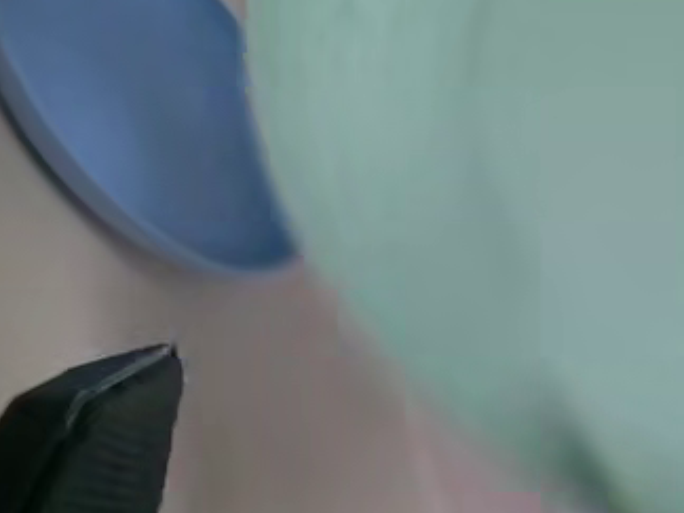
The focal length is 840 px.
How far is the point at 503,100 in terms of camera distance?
0.176 m

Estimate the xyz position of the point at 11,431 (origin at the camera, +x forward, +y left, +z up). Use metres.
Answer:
(0.072, 0.028, -0.015)

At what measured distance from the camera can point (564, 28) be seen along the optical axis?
0.181 m

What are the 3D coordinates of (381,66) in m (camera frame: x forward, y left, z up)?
(0.175, -0.008, 0.039)

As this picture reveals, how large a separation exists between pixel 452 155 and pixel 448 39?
2.7 cm

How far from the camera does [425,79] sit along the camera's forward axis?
0.177 metres

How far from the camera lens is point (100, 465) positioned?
76 mm

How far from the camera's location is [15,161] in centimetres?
30.6

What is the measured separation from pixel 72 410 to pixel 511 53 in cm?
13.4

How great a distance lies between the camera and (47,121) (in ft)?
0.994

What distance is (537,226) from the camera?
16.3 centimetres

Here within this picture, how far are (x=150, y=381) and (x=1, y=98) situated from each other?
25.6 centimetres

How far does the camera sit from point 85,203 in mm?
326

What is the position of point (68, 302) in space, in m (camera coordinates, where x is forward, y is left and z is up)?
(0.293, 0.094, -0.016)

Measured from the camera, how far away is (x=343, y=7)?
6.89 inches
